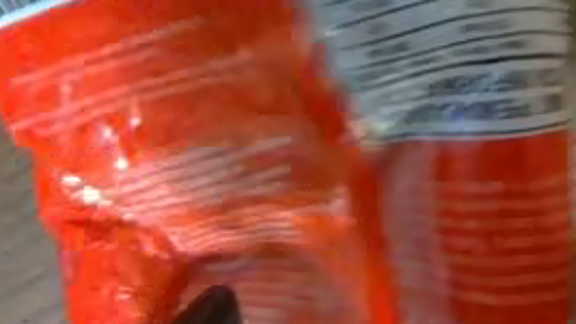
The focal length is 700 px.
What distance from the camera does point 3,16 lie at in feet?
0.33

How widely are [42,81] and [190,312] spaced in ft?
0.13

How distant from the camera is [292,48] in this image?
0.10 meters

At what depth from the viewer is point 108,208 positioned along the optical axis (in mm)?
109

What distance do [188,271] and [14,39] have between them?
0.04 metres

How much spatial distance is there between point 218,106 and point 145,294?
0.03 metres

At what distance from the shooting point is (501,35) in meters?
0.09

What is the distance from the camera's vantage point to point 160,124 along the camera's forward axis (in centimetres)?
10.1

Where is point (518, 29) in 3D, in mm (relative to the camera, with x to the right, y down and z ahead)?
(30, -17, 87)

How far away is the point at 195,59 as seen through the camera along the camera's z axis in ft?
0.32

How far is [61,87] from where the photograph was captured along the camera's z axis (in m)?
0.10

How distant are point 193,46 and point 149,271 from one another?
0.04m

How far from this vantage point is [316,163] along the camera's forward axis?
0.10 metres

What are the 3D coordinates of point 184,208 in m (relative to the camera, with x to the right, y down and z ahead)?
(-0.014, 0.006, 0.104)

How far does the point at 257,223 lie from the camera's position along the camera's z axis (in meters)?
0.10

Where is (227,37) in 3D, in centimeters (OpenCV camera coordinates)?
(-0.8, -1.7, 9.6)
